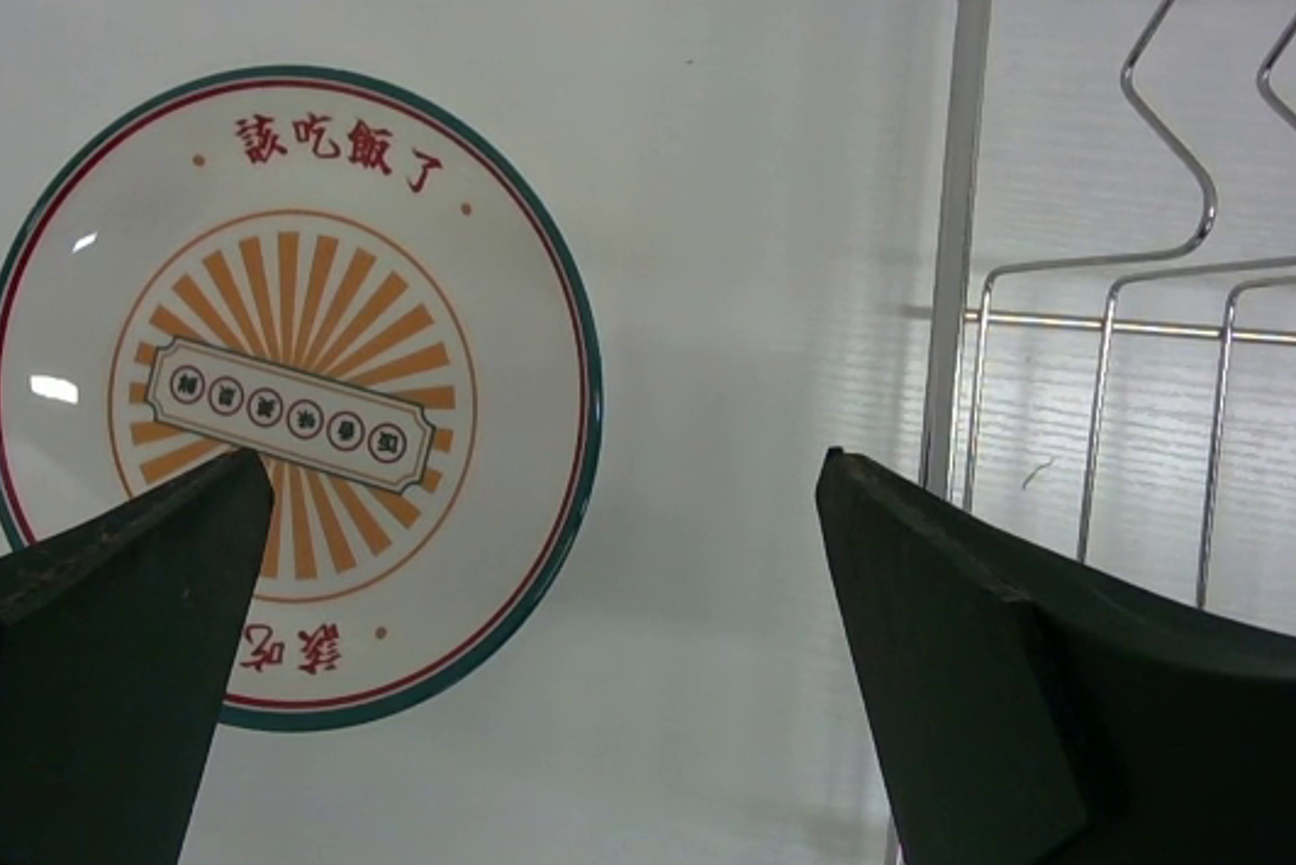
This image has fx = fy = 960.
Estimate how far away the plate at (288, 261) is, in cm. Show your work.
Real size ≈ 19.7 cm
Opposite edges: (55, 182), (543, 586)
Apparent size = √((543 − 55)² + (586 − 182)²) = 634 px
Depth = focal length × real size / apparent size = 960 × 19.7 / 634 = 29.8 cm
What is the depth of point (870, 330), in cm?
27.9
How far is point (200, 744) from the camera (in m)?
0.122
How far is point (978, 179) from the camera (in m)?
0.274
